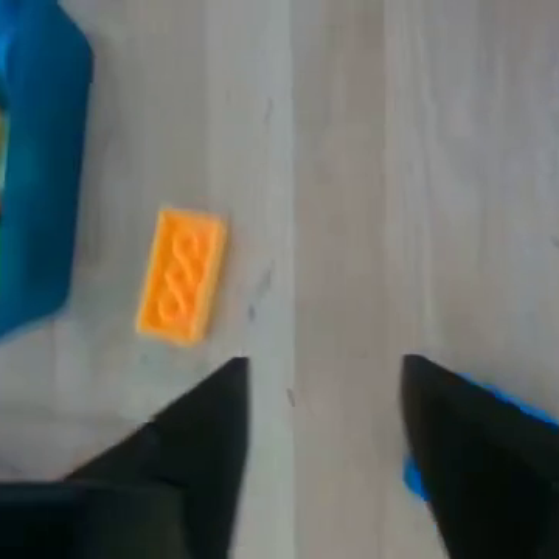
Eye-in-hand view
Prompt: After mirroring the image left-to-right, is the orange brick at pixel x=190, y=233 on the left or right side?
Response: right

Prompt: Pulling the orange brick at pixel x=190, y=233 to centre it in the picture: is the trailing edge its right or left side?
Response: left

